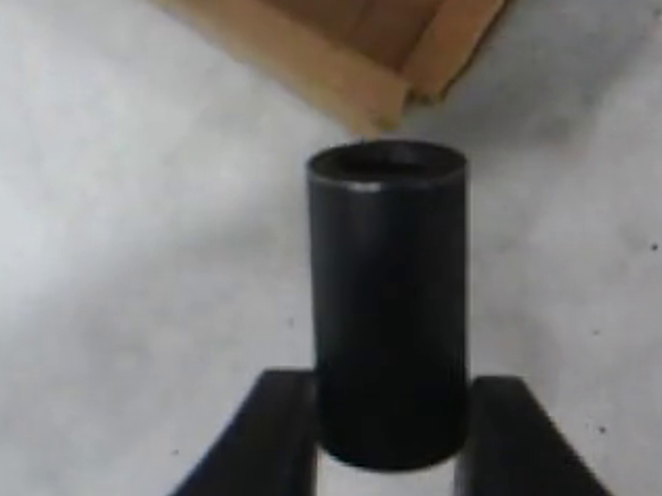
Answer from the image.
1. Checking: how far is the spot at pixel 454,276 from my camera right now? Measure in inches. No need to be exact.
4 in or so.
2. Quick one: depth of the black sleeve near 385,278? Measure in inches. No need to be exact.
4 in.
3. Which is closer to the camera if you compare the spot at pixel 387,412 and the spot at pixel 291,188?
The spot at pixel 387,412, by the look of it.
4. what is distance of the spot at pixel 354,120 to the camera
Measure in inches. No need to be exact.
About 6 in.
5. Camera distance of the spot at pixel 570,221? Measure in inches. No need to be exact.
Somewhere near 6 in.
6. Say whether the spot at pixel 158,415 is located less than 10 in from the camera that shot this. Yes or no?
Yes
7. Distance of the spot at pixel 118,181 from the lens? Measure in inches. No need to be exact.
About 6 in from the camera.
